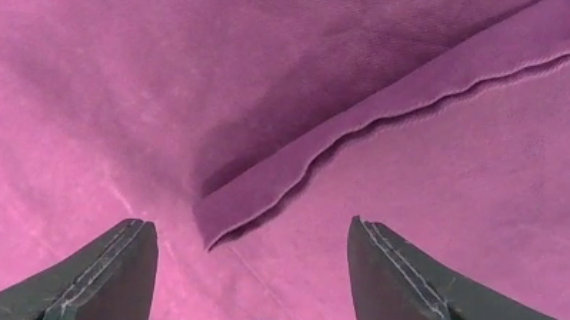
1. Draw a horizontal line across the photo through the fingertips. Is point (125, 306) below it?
Yes.
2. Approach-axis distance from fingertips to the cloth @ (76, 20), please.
The cloth @ (76, 20) is 0.056 meters ahead.
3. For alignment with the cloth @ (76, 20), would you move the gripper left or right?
Left for the cloth @ (76, 20).
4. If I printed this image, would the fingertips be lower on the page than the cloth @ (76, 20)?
Yes.
